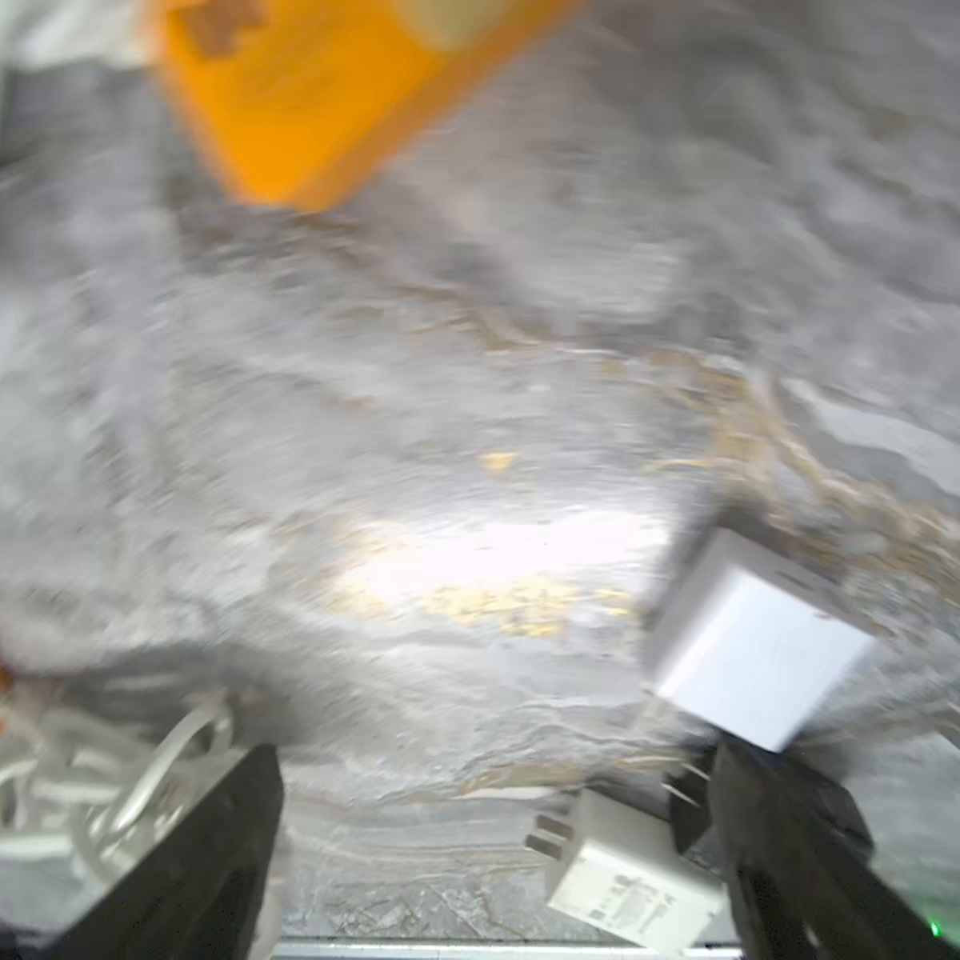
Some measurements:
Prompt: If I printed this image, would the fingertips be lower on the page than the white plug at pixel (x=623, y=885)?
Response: No.

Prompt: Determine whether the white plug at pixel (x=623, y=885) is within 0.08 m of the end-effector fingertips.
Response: No.

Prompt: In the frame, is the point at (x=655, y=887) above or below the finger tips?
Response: Below.

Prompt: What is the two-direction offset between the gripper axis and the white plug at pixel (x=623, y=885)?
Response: 0.046 m to the right; 0.142 m down.

